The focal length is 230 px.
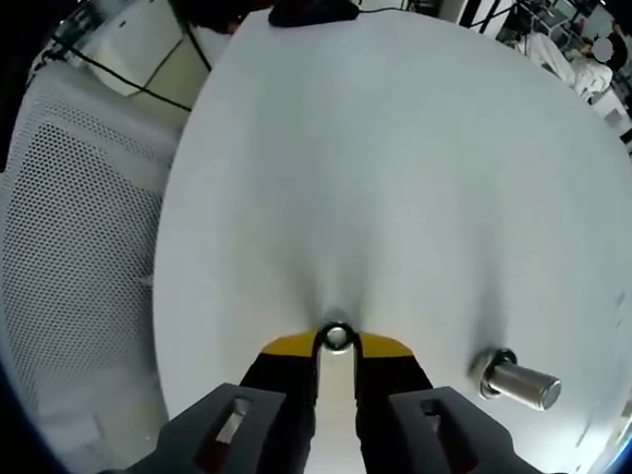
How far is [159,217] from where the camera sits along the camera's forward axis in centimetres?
15.4

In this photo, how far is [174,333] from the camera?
0.126m

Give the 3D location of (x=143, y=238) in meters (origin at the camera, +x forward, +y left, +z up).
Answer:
(0.146, 0.136, -0.001)

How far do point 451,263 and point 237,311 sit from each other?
0.132 m

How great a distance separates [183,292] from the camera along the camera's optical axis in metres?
0.131

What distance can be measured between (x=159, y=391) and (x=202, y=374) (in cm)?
5.8

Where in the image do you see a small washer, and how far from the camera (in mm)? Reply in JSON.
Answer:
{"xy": [338, 337], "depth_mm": 119}

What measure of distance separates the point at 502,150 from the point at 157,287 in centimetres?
28.9

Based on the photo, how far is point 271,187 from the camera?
14.1 cm

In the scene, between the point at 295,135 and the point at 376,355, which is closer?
the point at 376,355

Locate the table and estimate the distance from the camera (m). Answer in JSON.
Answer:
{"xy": [408, 162], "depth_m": 0.139}

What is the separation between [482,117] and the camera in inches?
5.73

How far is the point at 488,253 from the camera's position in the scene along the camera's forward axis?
123mm

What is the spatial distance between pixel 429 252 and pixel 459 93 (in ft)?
0.514

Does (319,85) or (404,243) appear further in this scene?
(319,85)

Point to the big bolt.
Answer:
[514, 379]

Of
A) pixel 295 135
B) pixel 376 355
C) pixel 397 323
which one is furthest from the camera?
pixel 295 135

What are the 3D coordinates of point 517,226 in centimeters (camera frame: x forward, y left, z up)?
(12.5, -14.9, 0.8)

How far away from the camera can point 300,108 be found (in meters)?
0.153

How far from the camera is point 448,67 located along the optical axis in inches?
6.33
